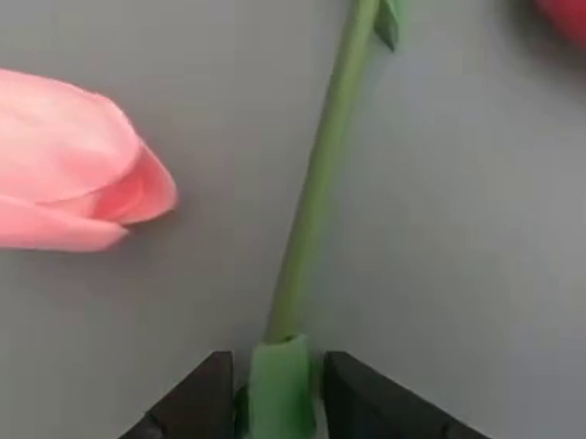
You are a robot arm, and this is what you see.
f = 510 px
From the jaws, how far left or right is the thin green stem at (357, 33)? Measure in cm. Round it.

Estimate: 1 cm right.

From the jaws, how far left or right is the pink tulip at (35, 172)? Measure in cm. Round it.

Estimate: 4 cm left.

